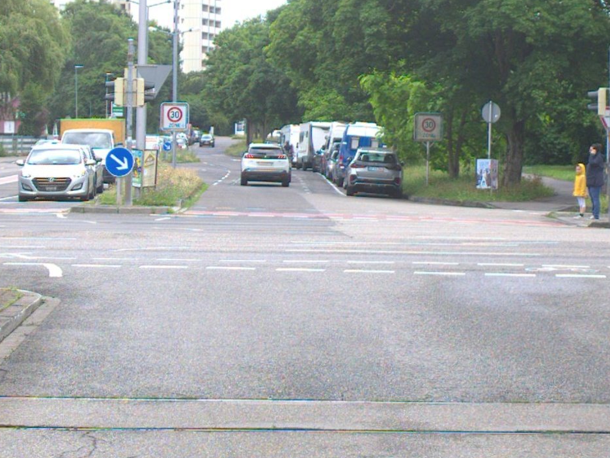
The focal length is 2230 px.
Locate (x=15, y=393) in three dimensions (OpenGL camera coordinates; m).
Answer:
(-1.74, -0.98, -13.38)

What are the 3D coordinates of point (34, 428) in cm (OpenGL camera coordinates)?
(-143, -105, -1174)

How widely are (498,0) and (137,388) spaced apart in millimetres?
53061

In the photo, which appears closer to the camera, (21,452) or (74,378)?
(21,452)

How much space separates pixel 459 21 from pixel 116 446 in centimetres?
5956

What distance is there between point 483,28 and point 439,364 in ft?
169

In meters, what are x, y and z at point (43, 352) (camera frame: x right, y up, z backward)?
(-1.79, -0.84, -15.25)

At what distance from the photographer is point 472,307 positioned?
18547mm

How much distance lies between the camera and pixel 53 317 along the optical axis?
58.0 ft

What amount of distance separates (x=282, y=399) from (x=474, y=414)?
123 centimetres

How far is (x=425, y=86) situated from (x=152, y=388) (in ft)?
217

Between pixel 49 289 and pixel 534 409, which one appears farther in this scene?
pixel 49 289

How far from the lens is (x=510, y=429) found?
1226 cm

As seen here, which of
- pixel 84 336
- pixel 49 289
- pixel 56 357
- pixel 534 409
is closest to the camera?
pixel 534 409

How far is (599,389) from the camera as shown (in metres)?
14.0

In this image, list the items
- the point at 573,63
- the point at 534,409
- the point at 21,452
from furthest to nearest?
the point at 573,63, the point at 534,409, the point at 21,452

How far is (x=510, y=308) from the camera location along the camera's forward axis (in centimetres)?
1855

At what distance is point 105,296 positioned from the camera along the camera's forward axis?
63.8ft

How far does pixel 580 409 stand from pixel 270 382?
197cm

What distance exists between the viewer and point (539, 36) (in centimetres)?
6978

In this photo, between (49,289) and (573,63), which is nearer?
(49,289)

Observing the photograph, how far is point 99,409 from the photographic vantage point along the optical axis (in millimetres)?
12725

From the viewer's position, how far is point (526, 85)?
6594cm
